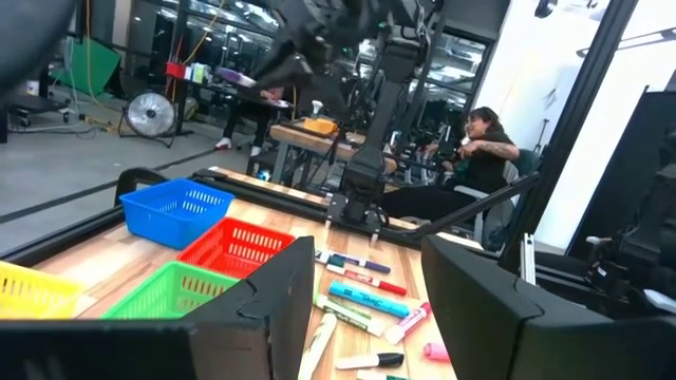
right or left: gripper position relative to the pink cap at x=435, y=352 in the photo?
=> Left
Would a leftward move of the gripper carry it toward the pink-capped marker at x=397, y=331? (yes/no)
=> No
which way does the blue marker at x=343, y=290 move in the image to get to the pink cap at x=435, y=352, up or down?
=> Down
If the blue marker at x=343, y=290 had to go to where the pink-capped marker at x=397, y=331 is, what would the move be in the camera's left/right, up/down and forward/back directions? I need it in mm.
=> Right by 70 millimetres / down by 38 millimetres / back by 57 millimetres
